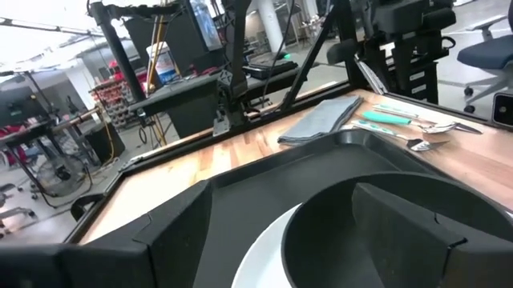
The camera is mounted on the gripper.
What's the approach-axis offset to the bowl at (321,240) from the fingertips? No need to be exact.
10 cm
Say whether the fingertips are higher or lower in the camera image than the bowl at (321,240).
higher
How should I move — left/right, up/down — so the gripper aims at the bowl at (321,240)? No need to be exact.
5 cm right; 11 cm down
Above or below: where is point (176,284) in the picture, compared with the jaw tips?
below
